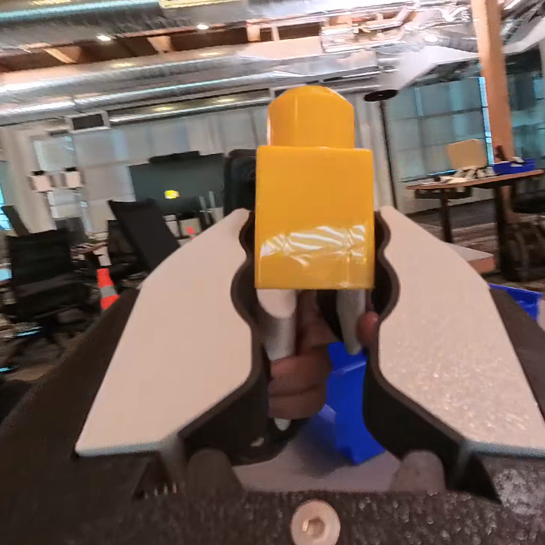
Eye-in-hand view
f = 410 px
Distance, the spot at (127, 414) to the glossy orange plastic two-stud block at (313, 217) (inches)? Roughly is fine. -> 2 in.
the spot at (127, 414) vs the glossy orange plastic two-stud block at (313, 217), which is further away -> The glossy orange plastic two-stud block at (313, 217).
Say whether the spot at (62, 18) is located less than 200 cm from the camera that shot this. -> No.
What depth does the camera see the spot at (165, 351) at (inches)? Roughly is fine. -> 3 in.
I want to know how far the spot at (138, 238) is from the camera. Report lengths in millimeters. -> 1148 mm.
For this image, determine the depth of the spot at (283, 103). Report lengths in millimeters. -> 110 mm.
